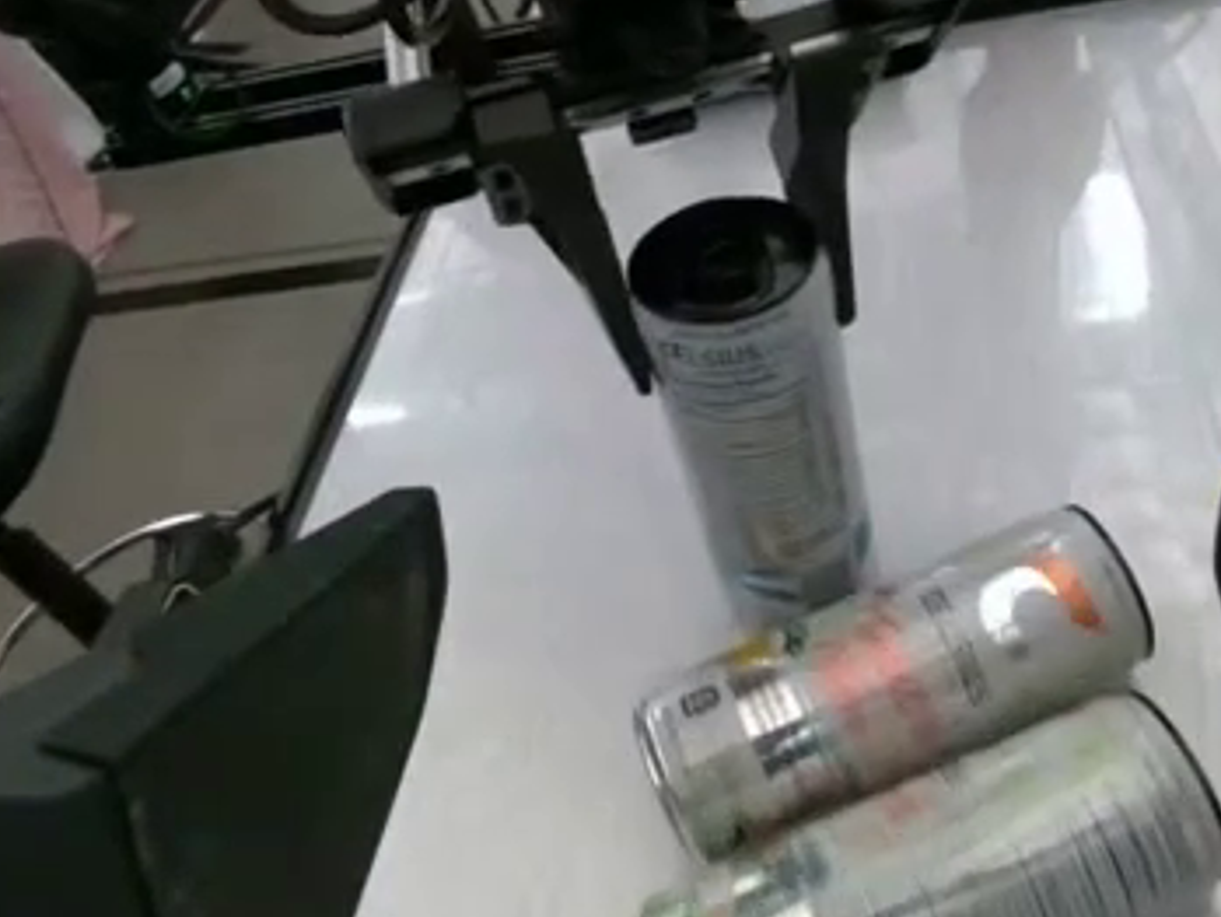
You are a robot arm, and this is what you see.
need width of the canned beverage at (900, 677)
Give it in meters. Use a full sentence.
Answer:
The breadth of the canned beverage at (900, 677) is about 0.054 m.
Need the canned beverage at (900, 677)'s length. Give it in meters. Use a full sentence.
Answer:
The span of the canned beverage at (900, 677) along its longest direction is 0.153 m.
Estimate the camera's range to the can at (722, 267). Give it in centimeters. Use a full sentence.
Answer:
The range from the camera to the can at (722, 267) is 31.3 cm.
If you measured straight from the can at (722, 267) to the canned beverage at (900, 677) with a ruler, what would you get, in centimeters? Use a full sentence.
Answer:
The real-world distance between the can at (722, 267) and the canned beverage at (900, 677) is approximately 12.9 cm.
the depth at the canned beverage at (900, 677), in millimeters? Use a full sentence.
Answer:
The canned beverage at (900, 677) lies at roughly 327 mm from the camera.
